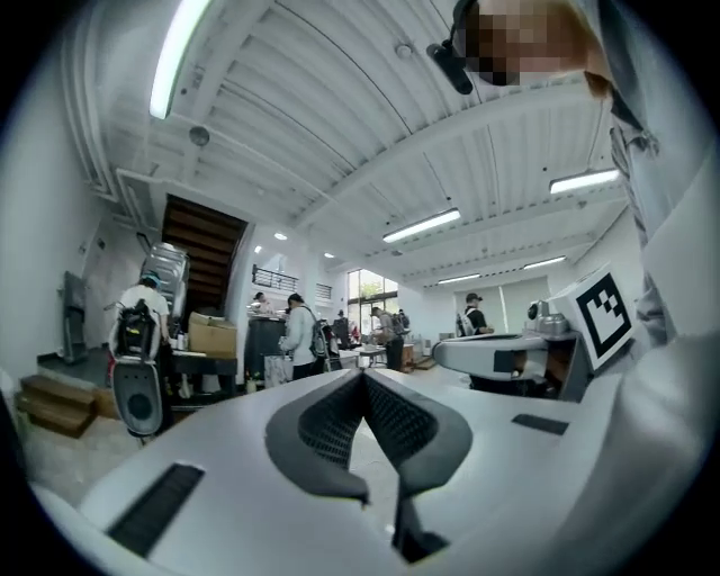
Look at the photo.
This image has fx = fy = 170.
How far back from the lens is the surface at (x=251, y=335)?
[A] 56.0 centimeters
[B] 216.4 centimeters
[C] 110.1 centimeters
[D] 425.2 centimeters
B
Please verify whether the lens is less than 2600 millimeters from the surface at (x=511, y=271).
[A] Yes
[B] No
B
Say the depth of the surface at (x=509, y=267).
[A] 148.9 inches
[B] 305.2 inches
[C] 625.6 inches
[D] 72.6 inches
A
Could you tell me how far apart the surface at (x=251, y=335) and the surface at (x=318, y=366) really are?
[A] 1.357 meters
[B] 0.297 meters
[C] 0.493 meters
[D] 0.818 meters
A
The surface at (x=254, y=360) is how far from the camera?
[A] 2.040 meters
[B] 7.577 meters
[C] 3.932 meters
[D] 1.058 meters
A
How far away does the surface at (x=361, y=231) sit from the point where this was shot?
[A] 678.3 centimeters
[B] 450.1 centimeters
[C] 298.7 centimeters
C
